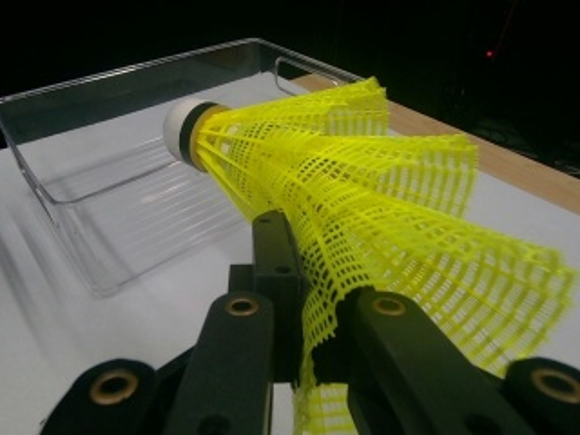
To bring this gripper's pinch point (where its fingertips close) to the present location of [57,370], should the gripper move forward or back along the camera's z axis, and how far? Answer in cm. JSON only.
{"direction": "forward", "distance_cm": 9.1}

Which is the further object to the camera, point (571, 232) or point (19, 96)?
point (571, 232)

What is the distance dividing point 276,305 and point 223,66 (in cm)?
37.1

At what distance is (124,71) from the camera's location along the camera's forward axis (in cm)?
32.6

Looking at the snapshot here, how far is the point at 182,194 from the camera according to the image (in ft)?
1.06

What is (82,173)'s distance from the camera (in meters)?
0.34

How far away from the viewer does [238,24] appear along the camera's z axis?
1003 mm

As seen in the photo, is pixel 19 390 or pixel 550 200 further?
pixel 550 200

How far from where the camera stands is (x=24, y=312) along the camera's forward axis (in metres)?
0.23

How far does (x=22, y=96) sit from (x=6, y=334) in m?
0.17

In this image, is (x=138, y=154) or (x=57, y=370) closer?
(x=57, y=370)

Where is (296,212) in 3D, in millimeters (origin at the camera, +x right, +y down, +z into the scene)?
(1, -1, 97)

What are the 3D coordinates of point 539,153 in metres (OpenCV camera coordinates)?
(0.978, -0.254, 1.628)

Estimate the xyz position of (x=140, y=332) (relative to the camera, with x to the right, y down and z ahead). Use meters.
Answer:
(-0.088, 0.068, 0.226)

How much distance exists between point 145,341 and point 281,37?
110.3 cm

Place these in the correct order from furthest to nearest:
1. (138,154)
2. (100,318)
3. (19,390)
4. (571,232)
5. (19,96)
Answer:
(138,154) → (571,232) → (19,96) → (100,318) → (19,390)

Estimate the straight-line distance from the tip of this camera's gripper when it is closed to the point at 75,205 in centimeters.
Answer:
13.6

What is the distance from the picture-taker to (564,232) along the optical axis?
321 mm

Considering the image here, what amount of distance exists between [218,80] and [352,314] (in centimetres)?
38.0

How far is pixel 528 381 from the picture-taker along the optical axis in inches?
2.26

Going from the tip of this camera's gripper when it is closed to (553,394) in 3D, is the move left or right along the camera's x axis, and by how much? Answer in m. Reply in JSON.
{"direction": "right", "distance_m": 0.036}

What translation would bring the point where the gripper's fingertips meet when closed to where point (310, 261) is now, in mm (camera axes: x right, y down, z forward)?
(5, 3, -25)

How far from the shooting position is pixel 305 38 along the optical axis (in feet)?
4.06

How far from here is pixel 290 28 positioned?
116.2 cm

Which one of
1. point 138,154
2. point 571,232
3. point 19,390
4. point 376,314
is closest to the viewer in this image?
point 376,314

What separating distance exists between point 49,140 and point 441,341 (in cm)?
35.3

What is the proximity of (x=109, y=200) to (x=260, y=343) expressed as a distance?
0.570 feet
